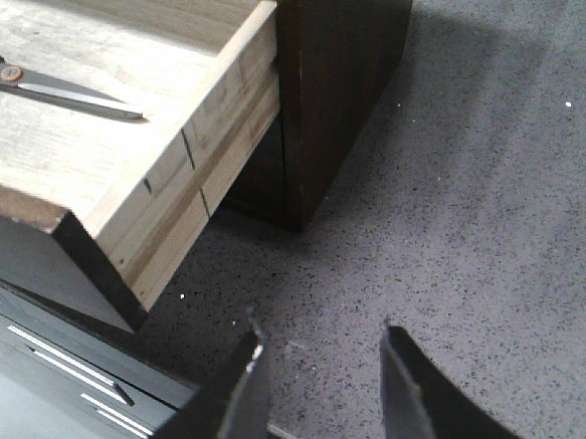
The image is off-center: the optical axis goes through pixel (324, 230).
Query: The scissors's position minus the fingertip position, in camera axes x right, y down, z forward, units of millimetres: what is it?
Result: (-166, -113, 156)
